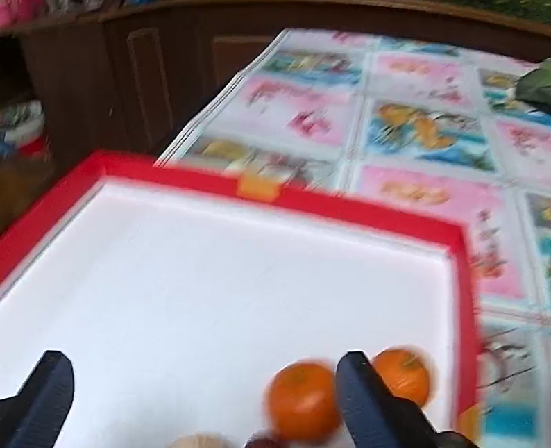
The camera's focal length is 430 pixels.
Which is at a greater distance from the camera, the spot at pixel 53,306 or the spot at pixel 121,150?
It would be the spot at pixel 121,150.

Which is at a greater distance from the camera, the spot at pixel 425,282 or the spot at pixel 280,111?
It would be the spot at pixel 280,111.

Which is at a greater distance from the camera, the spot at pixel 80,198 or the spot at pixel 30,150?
It would be the spot at pixel 30,150.

